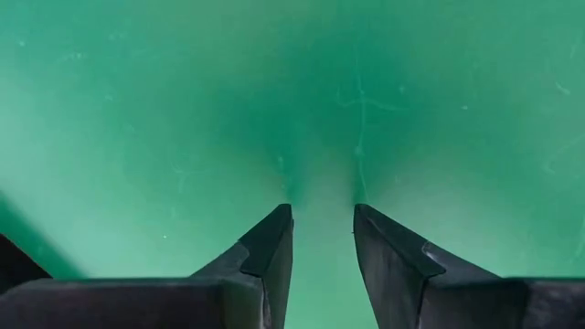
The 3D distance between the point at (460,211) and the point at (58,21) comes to 0.155 m.
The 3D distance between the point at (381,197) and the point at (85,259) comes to 0.139 m.
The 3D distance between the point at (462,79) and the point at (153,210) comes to 0.123 m.
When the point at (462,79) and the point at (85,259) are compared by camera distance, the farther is the point at (85,259).
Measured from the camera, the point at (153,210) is 0.124 m away.
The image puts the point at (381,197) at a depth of 0.106 m.
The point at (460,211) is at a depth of 0.103 m.
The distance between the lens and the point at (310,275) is 0.122 m.
